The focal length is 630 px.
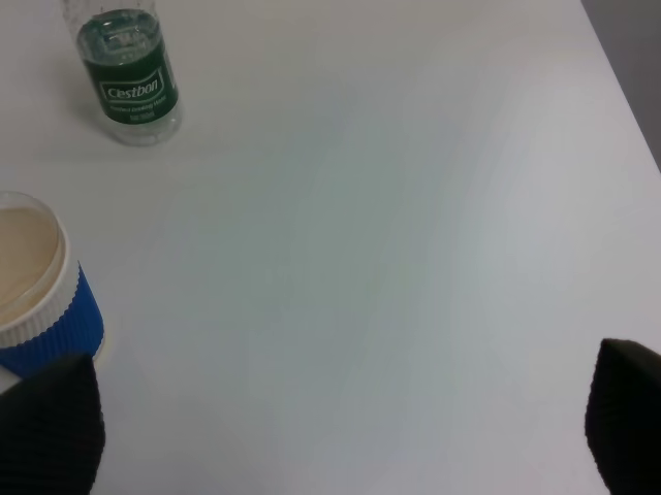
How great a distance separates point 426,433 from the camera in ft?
1.100

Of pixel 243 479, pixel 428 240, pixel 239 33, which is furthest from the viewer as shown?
pixel 239 33

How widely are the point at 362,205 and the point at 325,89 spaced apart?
0.412ft

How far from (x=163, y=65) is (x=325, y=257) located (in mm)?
172

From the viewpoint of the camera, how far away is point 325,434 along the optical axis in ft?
1.085

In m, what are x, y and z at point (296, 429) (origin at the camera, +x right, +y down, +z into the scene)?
(-0.019, 0.095, 0.331)

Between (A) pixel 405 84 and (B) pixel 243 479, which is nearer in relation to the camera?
(B) pixel 243 479

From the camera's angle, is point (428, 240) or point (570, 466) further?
point (428, 240)

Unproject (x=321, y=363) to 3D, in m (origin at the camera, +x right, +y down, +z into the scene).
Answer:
(-0.006, 0.066, 0.356)

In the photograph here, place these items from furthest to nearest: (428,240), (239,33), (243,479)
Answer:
(239,33), (428,240), (243,479)

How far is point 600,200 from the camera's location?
0.449 meters

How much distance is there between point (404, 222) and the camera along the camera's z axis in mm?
425

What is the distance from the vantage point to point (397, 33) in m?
0.558

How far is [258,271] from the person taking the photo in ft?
1.285

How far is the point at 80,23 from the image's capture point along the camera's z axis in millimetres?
398

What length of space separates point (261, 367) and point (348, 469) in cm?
7.3

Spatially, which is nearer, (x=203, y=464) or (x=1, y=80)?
(x=203, y=464)

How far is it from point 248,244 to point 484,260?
154 millimetres

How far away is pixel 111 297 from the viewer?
372 millimetres

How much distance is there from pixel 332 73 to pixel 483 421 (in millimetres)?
307

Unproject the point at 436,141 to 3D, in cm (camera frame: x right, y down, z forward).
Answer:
(7.8, -8.0, 47.7)

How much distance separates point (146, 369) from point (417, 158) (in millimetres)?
243

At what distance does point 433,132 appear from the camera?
0.483m
